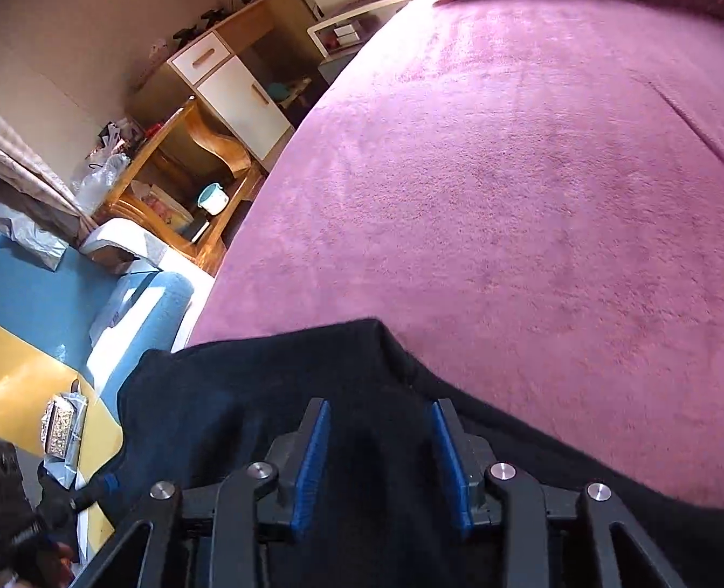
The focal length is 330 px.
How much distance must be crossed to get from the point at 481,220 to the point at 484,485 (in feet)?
0.60

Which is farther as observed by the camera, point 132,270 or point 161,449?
point 132,270

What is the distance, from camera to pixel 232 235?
1287mm

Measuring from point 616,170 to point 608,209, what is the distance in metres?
0.04

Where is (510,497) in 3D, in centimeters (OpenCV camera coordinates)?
(3.3, 4.6, 5.9)

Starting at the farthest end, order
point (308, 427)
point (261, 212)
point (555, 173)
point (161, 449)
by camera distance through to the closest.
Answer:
1. point (261, 212)
2. point (161, 449)
3. point (555, 173)
4. point (308, 427)

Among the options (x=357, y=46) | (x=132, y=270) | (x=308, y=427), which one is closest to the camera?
(x=308, y=427)

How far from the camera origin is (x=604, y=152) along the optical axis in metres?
0.19

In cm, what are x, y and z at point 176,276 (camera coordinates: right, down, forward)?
(-43.2, -4.8, 68.9)

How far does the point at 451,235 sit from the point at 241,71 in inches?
56.91

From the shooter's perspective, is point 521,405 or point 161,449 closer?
point 521,405

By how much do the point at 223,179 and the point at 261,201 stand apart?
43.46 inches

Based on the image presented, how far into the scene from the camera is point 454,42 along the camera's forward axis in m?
0.40

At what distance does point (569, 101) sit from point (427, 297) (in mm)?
247

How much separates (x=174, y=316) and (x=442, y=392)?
27.45 inches

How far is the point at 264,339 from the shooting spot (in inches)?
9.66

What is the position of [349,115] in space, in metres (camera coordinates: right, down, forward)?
(-0.018, -0.237, 0.395)

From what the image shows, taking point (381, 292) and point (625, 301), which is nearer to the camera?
point (625, 301)

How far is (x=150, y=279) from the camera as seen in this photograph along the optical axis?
29.93 inches

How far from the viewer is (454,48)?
38.4 centimetres

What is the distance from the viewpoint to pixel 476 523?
57mm

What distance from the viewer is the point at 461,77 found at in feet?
1.07

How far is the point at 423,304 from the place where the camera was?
205mm
